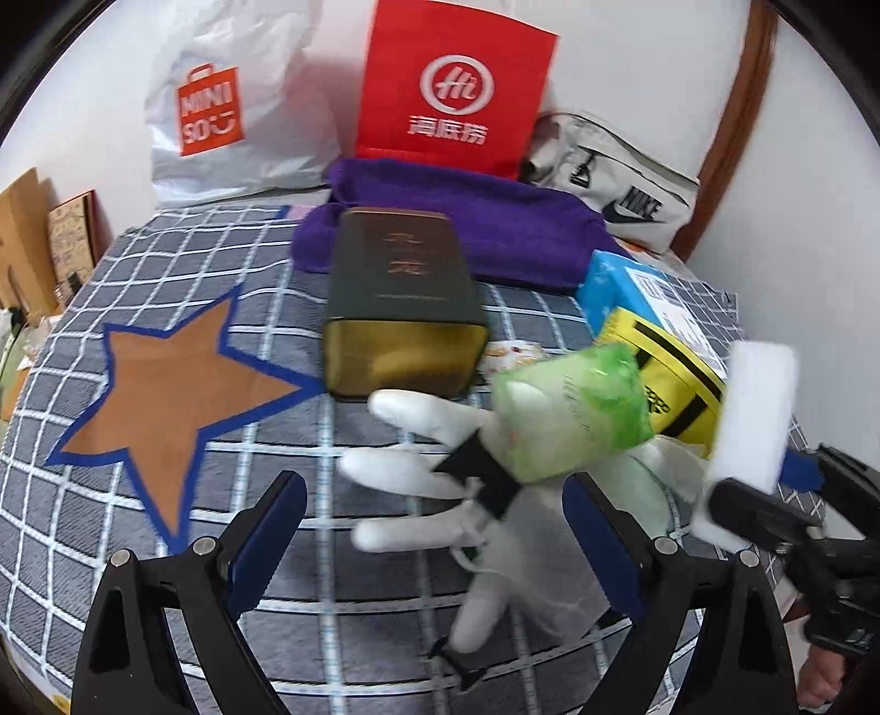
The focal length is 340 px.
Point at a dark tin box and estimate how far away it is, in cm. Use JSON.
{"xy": [402, 308], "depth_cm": 14.6}
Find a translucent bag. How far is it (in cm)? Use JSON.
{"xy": [550, 556], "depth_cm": 12.7}
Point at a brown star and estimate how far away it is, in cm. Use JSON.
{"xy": [171, 396], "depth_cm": 15.6}
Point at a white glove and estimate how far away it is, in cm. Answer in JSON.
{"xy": [418, 468], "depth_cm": 14.9}
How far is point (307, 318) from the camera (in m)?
0.210
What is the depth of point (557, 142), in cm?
37.7
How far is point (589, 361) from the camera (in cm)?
12.4
